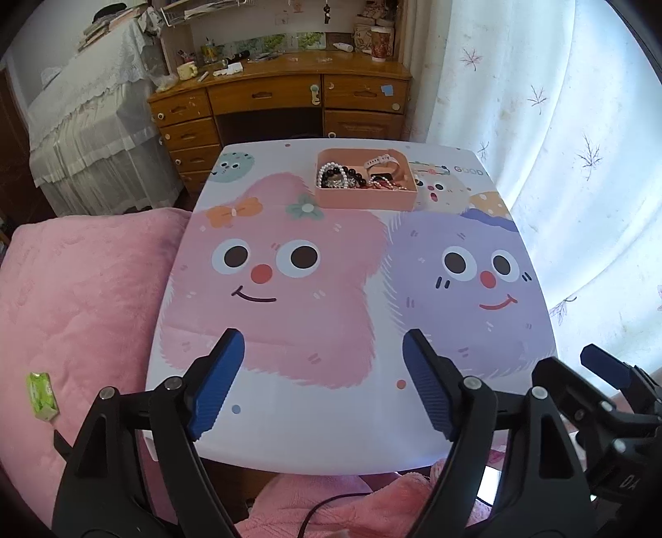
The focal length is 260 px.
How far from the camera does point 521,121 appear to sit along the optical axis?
1.127 feet

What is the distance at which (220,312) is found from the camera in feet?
1.15

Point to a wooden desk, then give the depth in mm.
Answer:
(286,95), 871 mm

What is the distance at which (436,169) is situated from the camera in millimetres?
518

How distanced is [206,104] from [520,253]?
4.054ft

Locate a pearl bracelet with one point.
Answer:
[328, 166]

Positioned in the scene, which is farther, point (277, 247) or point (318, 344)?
point (277, 247)

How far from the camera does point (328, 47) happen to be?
3.413 ft

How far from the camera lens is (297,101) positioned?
892mm

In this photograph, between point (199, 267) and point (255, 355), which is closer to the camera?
point (255, 355)

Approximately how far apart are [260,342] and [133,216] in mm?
686

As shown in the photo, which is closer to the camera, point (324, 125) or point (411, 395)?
point (411, 395)

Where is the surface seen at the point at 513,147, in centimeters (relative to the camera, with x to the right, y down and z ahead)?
(40.5, -24.2, 39.5)

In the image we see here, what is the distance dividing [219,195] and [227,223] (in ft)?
0.29

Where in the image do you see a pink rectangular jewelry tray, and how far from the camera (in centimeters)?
(366, 198), 42.7 centimeters

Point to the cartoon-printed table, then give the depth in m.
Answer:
(352,397), 0.286 m

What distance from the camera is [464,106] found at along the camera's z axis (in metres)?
0.53

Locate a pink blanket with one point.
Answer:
(78, 298)

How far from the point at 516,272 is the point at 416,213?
8.90 inches

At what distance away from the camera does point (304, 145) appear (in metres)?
0.57

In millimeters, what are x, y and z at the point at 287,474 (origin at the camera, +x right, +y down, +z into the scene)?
(-47, 269, 234)

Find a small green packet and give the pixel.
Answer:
(41,396)

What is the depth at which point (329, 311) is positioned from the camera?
0.35 metres
